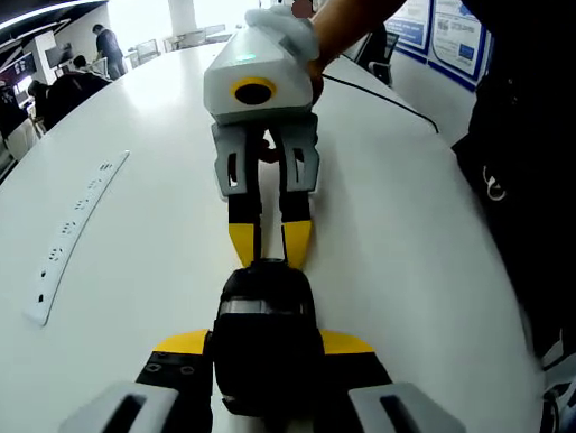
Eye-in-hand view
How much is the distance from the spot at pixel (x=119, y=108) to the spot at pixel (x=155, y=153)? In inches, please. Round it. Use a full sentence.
The vector from the spot at pixel (x=119, y=108) to the spot at pixel (x=155, y=153) has a length of 15in.
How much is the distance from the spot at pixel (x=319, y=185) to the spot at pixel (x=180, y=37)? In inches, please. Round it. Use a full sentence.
The vector from the spot at pixel (x=319, y=185) to the spot at pixel (x=180, y=37) has a length of 220in.
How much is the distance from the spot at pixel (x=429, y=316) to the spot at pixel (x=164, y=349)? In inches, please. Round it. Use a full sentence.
The vector from the spot at pixel (x=429, y=316) to the spot at pixel (x=164, y=349) has a length of 8in.
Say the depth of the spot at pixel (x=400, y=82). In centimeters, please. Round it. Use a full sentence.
The depth of the spot at pixel (x=400, y=82) is 202cm.
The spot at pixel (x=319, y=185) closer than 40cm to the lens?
Yes
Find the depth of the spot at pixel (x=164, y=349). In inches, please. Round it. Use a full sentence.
The spot at pixel (x=164, y=349) sits 3in from the camera.
